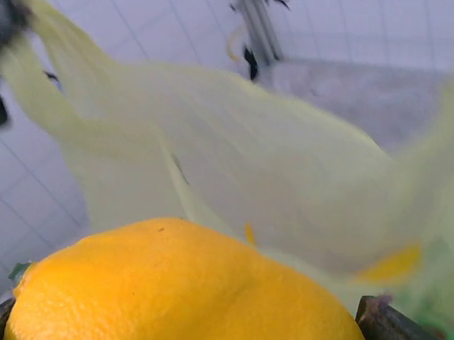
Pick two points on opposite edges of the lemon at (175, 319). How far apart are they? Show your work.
Physical size ≈ 6.5 cm
Opposite edges: (9, 319), (352, 319)
Size in pixels = 352 - 9 = 343 px
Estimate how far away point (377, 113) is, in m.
0.571
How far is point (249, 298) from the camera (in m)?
0.071
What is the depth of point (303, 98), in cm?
68.3
